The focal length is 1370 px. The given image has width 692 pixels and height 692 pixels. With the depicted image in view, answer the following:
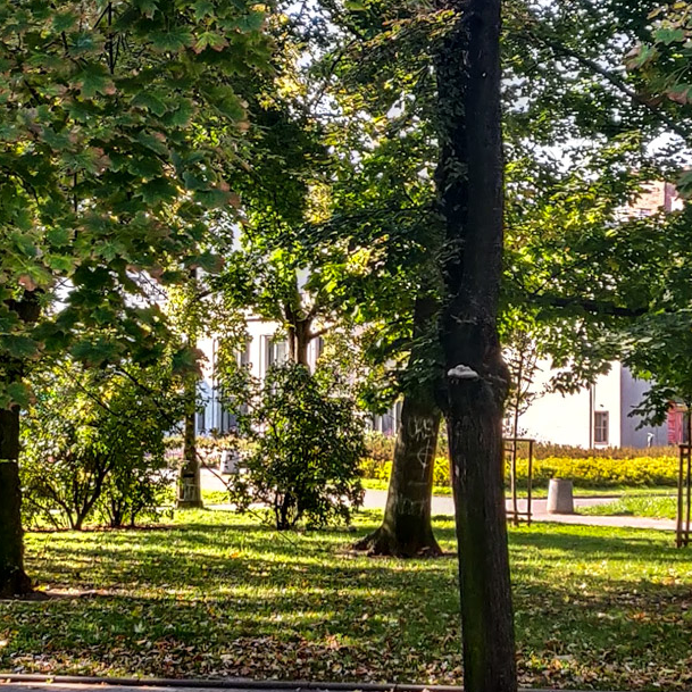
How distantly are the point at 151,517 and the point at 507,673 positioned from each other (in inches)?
739

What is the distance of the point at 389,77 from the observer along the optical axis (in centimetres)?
998

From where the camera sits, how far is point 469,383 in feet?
27.5

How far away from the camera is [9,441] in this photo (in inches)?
640

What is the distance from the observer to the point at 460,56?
9486 mm

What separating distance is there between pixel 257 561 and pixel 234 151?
13.6 metres

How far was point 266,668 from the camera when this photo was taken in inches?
466

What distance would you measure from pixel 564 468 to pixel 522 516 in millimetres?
10066

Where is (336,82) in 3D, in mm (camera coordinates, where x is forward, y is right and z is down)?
(10559, -71, -2043)

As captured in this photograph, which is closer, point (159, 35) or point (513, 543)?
point (159, 35)

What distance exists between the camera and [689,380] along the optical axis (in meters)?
18.1

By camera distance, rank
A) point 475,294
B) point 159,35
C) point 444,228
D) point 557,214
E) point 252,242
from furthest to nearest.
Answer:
point 252,242, point 557,214, point 444,228, point 475,294, point 159,35

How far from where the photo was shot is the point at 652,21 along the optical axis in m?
8.46

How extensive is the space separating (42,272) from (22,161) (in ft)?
2.29

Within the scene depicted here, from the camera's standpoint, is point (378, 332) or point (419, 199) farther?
point (378, 332)

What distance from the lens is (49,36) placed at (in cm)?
680

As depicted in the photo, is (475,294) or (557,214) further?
(557,214)

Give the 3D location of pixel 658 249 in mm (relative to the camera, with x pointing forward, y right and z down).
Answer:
(18514, 4228, -1309)

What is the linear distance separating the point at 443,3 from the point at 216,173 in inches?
111

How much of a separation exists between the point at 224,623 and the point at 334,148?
7.96 meters

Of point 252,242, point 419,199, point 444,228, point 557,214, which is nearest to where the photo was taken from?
point 444,228

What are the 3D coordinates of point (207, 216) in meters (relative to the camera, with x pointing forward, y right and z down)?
(8.30, -0.84, -0.79)

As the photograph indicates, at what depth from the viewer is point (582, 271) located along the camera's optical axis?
18.7 metres
